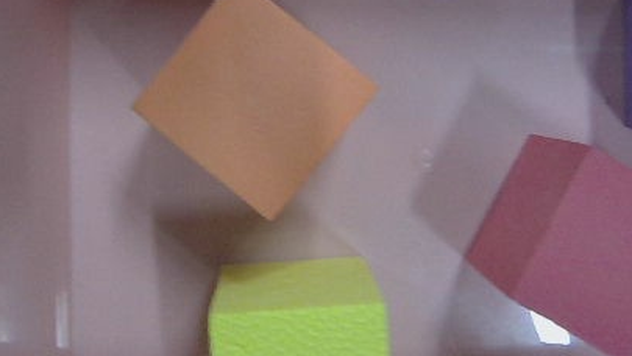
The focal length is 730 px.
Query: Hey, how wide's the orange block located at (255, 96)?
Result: Around 6.3 cm across.
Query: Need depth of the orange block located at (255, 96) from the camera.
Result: 25.3 cm or so.
